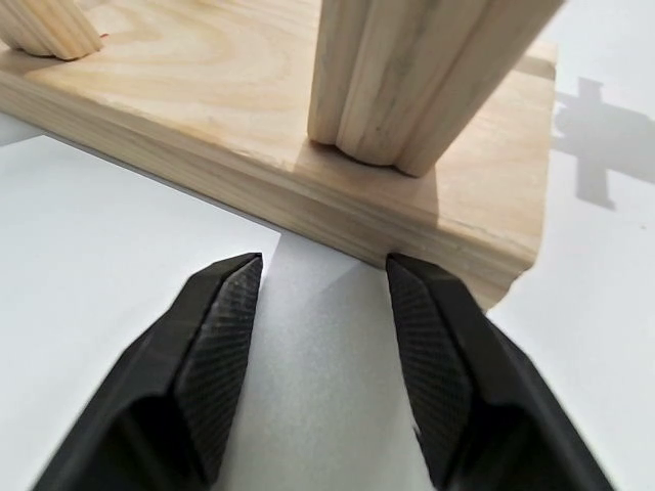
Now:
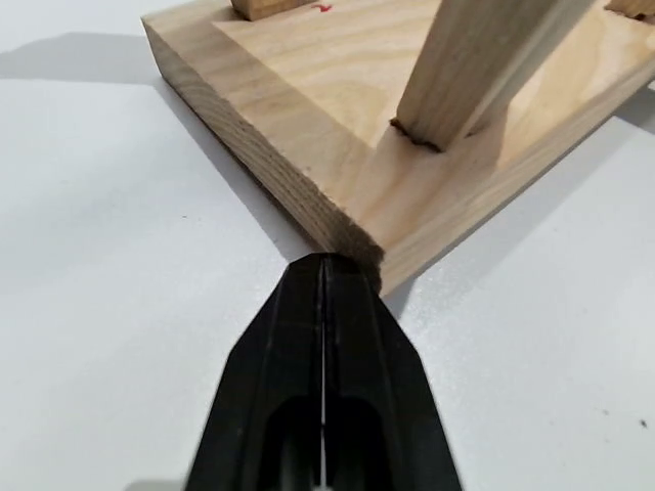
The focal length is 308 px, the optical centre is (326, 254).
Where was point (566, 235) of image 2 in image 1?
out of view
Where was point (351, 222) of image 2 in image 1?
moved
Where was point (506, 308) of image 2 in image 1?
out of view
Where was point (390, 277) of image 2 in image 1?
out of view
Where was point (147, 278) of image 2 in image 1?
out of view
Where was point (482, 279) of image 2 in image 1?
out of view
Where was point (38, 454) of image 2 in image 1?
out of view
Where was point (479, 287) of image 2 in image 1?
out of view
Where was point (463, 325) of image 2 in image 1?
out of view
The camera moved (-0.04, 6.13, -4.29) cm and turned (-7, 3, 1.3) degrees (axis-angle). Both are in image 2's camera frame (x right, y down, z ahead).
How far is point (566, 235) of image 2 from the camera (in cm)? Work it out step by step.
Match in image 1: out of view, so can't triangulate
Estimated depth ~ 12.5 cm
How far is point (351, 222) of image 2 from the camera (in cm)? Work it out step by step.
Match in image 1: it moved, so can't triangulate
Estimated depth ~ 7.9 cm
